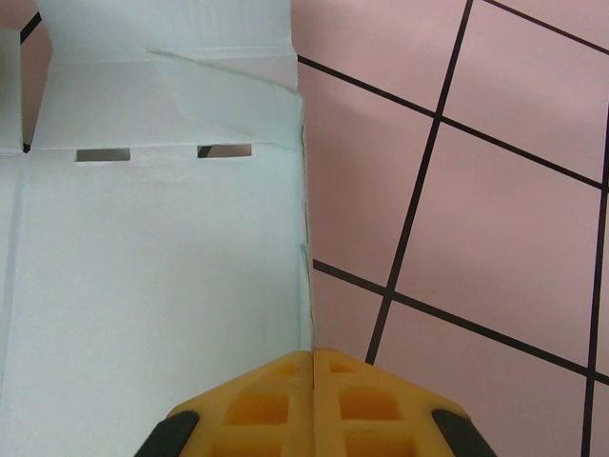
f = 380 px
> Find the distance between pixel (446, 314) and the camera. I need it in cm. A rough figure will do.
17
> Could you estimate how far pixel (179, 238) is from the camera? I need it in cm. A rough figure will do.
14
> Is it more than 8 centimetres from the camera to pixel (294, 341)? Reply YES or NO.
YES.
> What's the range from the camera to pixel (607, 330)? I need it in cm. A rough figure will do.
18
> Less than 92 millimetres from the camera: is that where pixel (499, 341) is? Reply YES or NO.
NO.
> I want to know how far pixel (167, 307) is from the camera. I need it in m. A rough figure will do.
0.13
